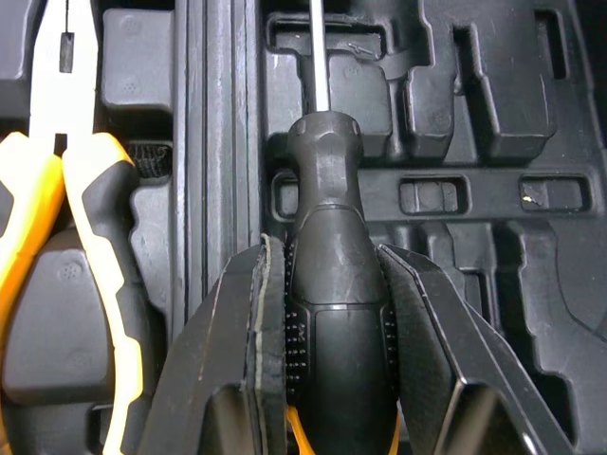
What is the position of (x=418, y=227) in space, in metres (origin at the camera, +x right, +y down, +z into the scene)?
(0.038, 0.000, 0.124)

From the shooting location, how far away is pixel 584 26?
135 millimetres

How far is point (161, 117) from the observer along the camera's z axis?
117 mm

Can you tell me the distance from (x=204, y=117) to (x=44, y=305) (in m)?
0.068

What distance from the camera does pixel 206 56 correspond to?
0.377ft

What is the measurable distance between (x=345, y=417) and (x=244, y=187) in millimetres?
67

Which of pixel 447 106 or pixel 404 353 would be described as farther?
pixel 447 106

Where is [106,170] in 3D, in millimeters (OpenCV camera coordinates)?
(-57, -16, 107)

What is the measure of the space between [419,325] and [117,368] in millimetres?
77

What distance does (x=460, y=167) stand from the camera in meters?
0.130

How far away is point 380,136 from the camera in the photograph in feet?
0.403

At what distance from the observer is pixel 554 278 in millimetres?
118

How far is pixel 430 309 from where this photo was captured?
6.5cm

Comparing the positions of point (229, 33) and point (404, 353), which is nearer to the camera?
point (404, 353)

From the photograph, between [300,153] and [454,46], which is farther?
[454,46]

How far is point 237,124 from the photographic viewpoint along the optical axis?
0.112 m

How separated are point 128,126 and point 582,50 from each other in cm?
16.3

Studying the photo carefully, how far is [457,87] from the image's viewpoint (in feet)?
0.433

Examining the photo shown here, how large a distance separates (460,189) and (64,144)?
0.422 feet

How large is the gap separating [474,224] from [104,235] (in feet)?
0.379

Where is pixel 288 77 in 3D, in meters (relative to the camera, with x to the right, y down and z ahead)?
(-0.005, -0.047, 0.118)
